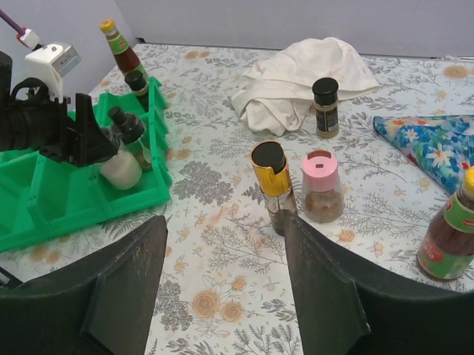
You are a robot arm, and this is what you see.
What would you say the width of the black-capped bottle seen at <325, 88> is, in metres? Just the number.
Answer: 0.035
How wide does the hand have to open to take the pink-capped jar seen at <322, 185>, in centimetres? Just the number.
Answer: 5.3
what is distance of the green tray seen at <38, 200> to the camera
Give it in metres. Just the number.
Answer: 0.588
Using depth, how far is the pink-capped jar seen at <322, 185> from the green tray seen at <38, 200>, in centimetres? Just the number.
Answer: 48.7
